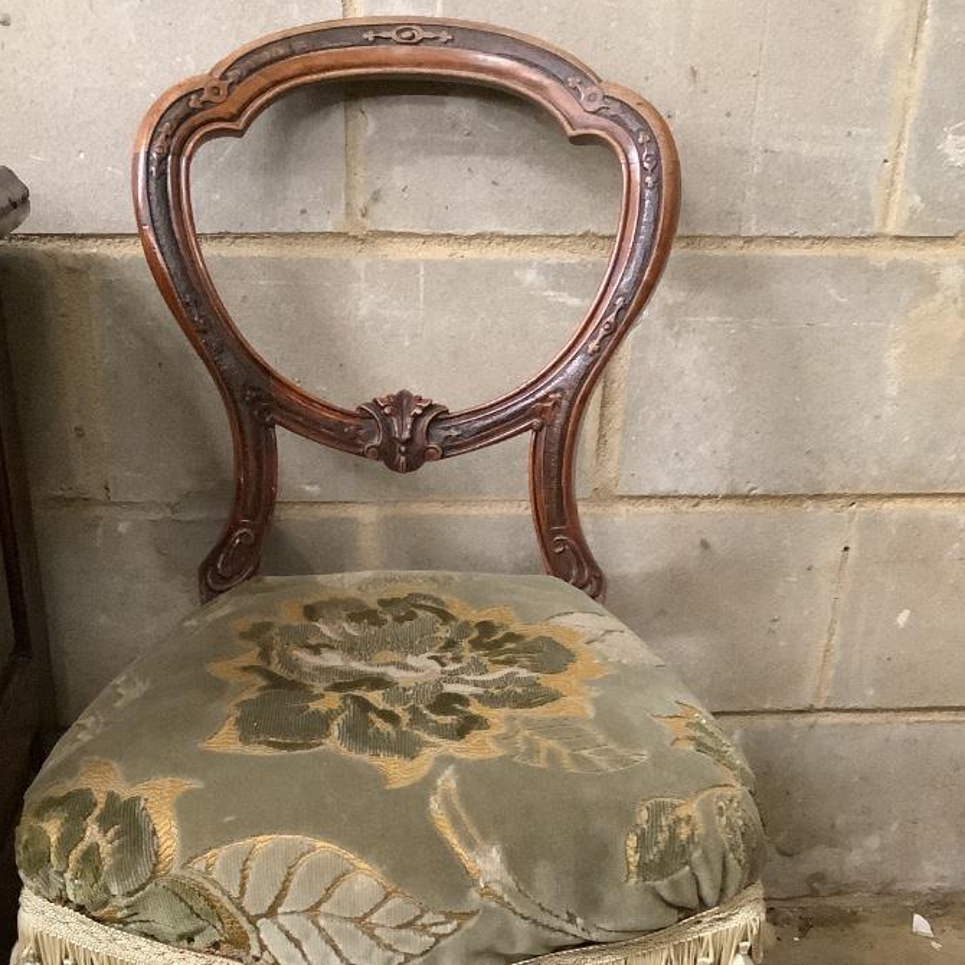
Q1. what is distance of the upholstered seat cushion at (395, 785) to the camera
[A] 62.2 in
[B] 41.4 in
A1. [B] 41.4 in

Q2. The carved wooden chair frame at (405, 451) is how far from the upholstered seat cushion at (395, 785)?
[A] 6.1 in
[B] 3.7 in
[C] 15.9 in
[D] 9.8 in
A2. [C] 15.9 in

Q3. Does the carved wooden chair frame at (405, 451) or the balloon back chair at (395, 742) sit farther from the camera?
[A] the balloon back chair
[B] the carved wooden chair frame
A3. [B] the carved wooden chair frame

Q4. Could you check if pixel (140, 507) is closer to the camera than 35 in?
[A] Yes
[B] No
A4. [B] No

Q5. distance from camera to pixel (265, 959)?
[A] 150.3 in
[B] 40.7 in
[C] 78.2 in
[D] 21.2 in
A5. [B] 40.7 in

